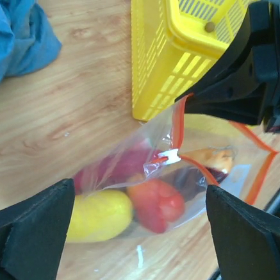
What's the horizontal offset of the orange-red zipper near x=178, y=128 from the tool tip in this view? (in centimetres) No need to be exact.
3 to the right
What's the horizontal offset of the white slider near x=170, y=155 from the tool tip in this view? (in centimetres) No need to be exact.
2 to the right
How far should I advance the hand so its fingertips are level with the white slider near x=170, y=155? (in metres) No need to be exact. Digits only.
0.04
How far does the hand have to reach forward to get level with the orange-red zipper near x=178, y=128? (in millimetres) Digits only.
62
